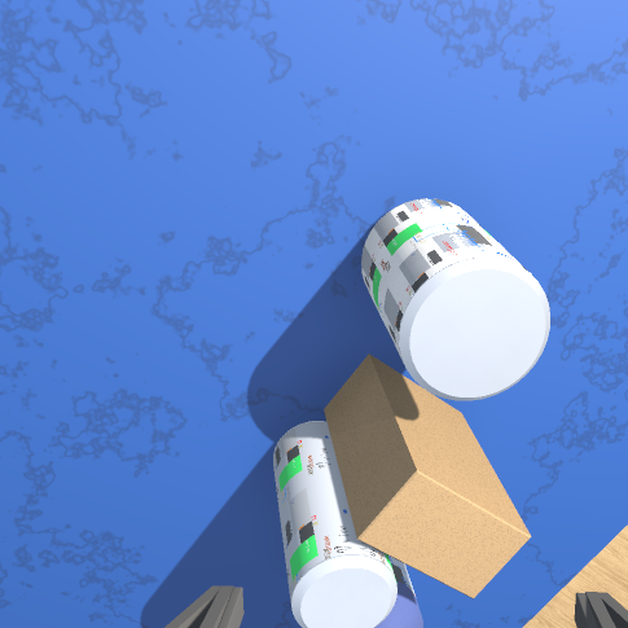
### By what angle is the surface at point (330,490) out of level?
90 degrees

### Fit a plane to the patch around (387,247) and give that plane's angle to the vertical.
0 degrees

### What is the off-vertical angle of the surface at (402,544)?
90 degrees

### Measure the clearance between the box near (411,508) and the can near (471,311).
31 mm

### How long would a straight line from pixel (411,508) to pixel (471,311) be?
100 mm

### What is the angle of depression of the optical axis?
66 degrees

